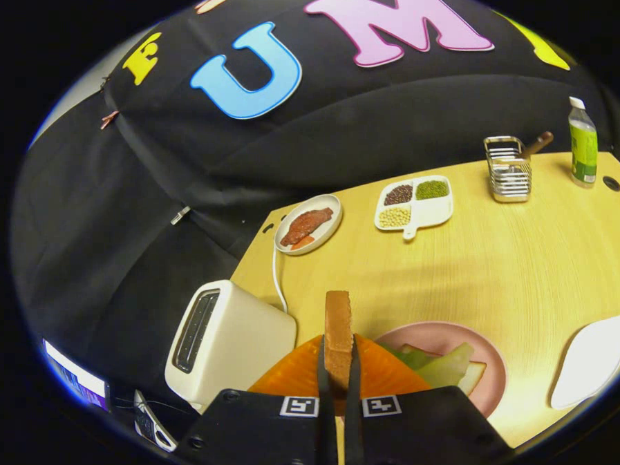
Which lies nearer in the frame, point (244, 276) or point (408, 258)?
point (408, 258)

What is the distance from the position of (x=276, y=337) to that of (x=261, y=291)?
0.212m

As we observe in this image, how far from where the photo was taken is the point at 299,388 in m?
0.075

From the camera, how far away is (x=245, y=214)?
37.57 inches

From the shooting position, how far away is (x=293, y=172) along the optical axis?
707 mm

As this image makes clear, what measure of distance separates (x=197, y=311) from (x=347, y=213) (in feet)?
1.376

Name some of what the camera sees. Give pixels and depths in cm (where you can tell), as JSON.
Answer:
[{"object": "wire rack", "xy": [507, 169]}, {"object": "bottle", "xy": [583, 144]}, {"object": "leafy greens", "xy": [443, 365]}, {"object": "table", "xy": [515, 264], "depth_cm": 21.2}, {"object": "pink plate", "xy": [488, 375], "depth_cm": 13.0}, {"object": "white toaster", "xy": [225, 344], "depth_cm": 23.0}]

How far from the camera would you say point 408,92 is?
1.291 ft

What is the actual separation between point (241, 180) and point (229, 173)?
0.195 feet

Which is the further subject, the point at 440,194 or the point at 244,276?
the point at 244,276

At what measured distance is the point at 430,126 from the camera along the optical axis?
1.442 ft

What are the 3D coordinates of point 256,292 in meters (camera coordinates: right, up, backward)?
(-0.129, -0.160, -0.510)

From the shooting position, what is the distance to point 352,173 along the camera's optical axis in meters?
0.640

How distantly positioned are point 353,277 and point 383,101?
465 mm

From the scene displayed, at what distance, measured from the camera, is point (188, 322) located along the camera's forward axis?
264 millimetres

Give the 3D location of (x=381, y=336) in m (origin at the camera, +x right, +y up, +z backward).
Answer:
(0.084, -0.147, -0.241)

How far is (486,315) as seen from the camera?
196 mm

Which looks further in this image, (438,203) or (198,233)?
(198,233)
